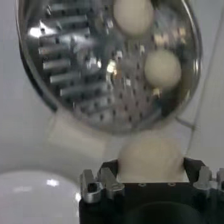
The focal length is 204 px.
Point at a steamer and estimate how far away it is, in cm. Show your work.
Location: (76, 68)
Opposite edges: (24, 66), (200, 66)
Span in pixels = 200 - 24 = 176 px
Physical span ~ 30.7 cm
Depth = focal length * physical span / span in pixels = 204 * 30.7 / 176 = 35.6 cm
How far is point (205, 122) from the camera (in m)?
0.62
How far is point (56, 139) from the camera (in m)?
0.28
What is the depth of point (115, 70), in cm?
38.6
